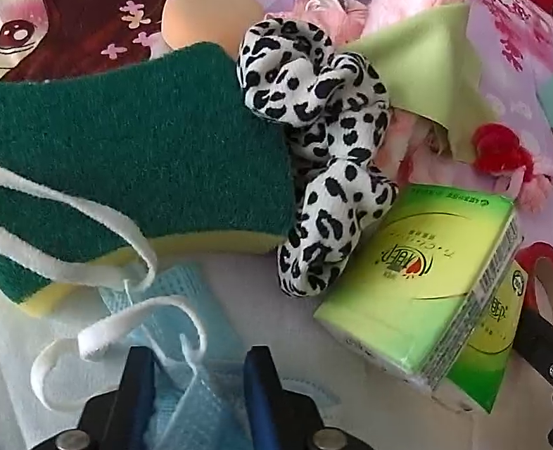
The camera's distance to the green sponge seen at (126,160) comes out to twelve centimetres.
Seen from the camera, pixel (502,103) lies at a depth of twenty-five centimetres.
Given pixel (297,289) and pixel (371,13), the farther one from the lens is pixel (371,13).
The green sponge seen at (126,160) and pixel (297,289) sit about six centimetres from each other.
The distance between the lens and pixel (159,294) is twelve centimetres.
The camera sees the leopard scrunchie seen at (323,132) at a depth of thirteen centimetres.
As the crow flies, the leopard scrunchie seen at (323,132) to pixel (116,422) is ten centimetres.
From the viewpoint of this photo, pixel (116,422) is seven centimetres away.
